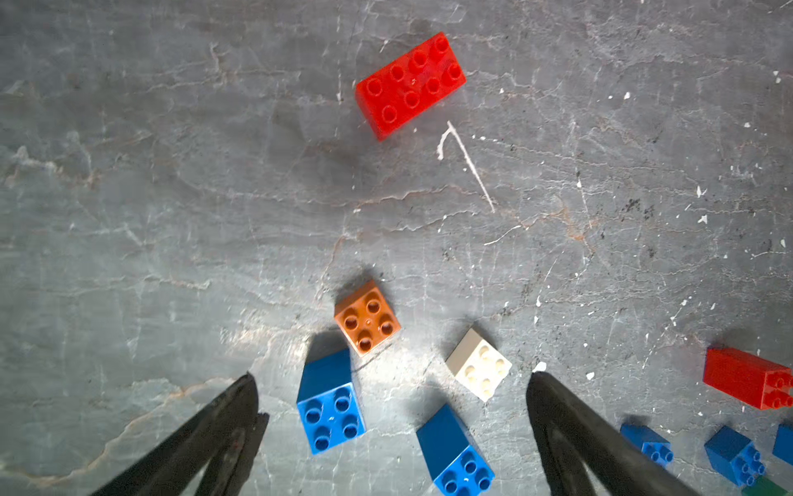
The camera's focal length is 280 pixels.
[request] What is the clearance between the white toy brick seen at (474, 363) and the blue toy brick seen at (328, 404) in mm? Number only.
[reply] 65
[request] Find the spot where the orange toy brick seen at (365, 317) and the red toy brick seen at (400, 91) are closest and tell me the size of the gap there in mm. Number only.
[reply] 81
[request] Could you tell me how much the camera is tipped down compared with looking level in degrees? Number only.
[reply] 76
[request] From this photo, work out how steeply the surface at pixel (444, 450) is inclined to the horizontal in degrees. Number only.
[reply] 88
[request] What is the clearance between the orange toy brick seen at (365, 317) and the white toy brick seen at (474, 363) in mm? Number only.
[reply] 49
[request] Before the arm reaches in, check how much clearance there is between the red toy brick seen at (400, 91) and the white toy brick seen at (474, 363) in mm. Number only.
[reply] 137
